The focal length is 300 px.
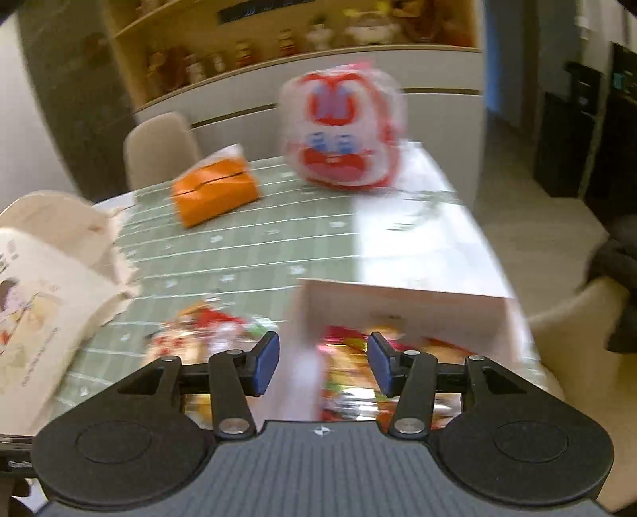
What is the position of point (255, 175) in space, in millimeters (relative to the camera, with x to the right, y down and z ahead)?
(-140, -196, 591)

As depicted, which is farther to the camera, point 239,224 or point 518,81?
point 518,81

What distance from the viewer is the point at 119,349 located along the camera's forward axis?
1.075 feet

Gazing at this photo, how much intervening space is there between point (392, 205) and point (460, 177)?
1.07m

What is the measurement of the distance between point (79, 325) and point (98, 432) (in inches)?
16.98

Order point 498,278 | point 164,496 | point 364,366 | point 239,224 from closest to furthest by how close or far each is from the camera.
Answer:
point 164,496
point 364,366
point 498,278
point 239,224

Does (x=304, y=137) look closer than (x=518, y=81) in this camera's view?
Yes

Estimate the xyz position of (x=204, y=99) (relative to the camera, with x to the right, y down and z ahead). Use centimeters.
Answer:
(-54.6, -78.6, 113.2)

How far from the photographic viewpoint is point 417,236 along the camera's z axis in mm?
383

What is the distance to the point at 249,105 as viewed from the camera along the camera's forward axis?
1.15 metres

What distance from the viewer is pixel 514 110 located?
7.301 feet

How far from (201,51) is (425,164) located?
4.632 ft

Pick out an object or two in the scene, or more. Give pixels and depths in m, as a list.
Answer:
- cartoon-face bag [342, 131]: 0.417 m
- pink box [398, 306]: 0.256 m
- loose packets [203, 330]: 0.301 m
- orange tissue box [217, 191]: 0.482 m

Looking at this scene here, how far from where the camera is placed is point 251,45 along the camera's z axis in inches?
44.70

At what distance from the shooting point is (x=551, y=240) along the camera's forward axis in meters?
1.34

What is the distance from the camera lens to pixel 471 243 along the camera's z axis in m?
0.35

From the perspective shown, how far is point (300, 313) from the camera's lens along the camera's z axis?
27.0 centimetres

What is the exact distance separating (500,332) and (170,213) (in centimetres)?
61.4
